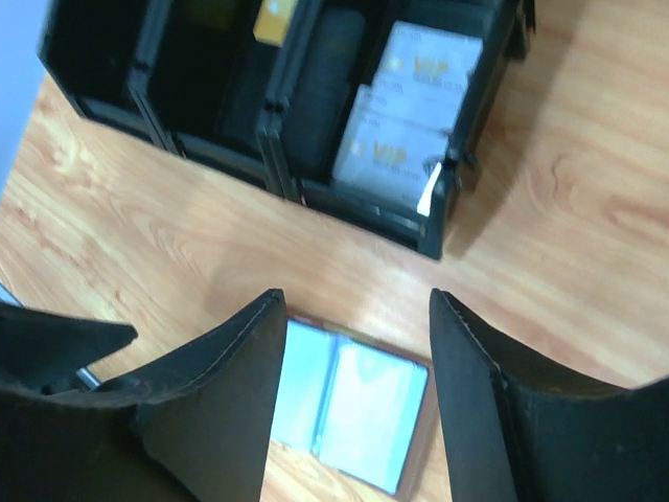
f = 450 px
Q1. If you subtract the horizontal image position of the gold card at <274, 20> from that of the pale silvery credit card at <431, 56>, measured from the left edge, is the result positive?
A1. Yes

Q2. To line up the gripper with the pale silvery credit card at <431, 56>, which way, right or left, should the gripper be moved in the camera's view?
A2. Right

